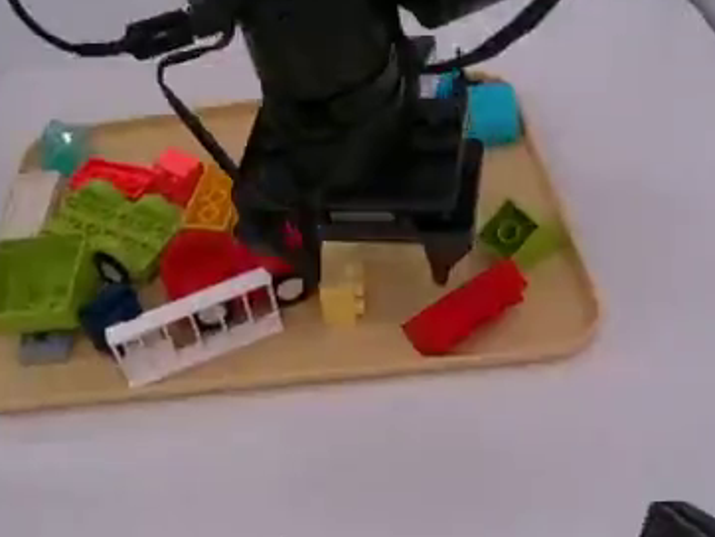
For this image, is the surface at (x=95, y=291) less than 20 cm away from the camera?
=> No.
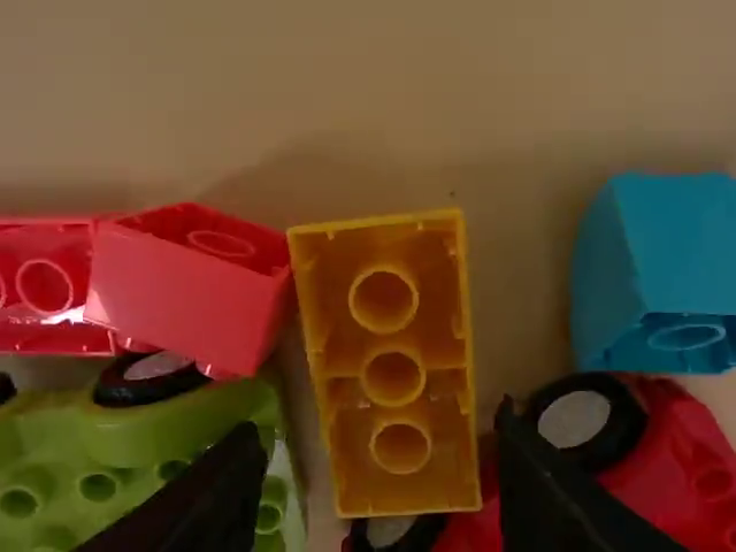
For this image, is the surface at (x=66, y=173) less than 20 cm away from the camera?
=> Yes.
